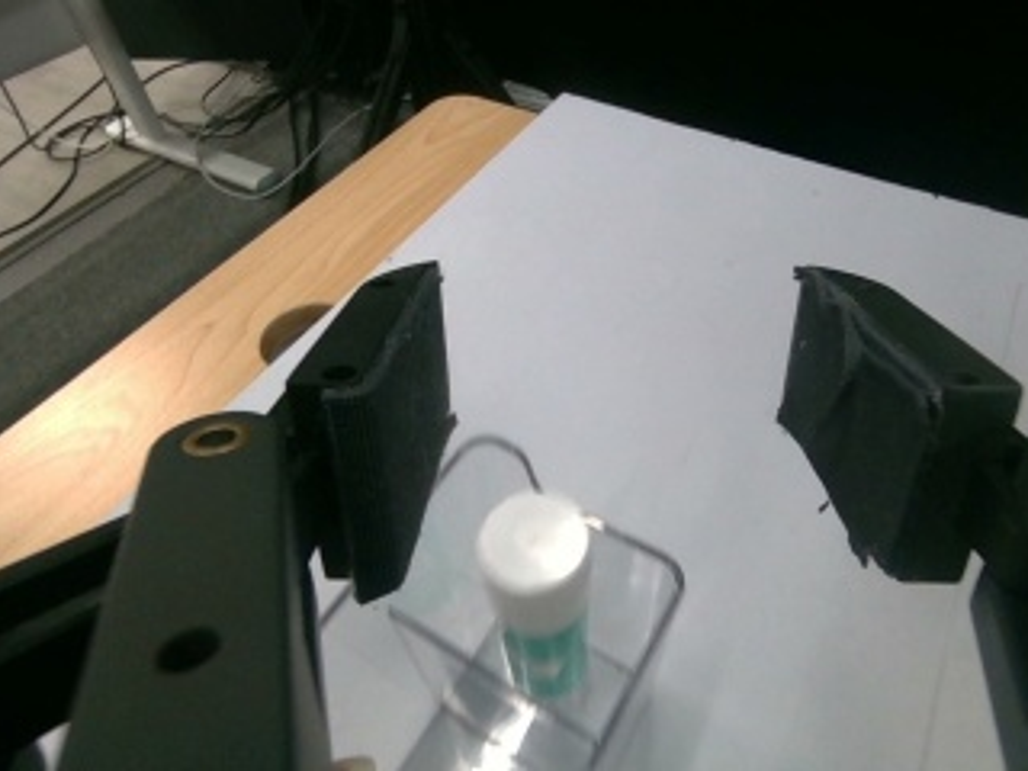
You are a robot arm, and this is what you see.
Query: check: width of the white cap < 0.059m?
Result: yep
